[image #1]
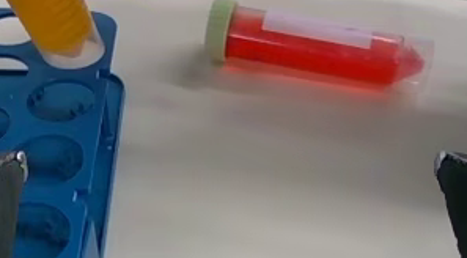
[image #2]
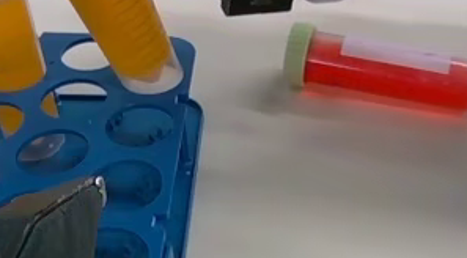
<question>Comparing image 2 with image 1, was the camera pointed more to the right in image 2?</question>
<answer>no</answer>
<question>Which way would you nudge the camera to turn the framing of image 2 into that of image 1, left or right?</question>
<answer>right</answer>
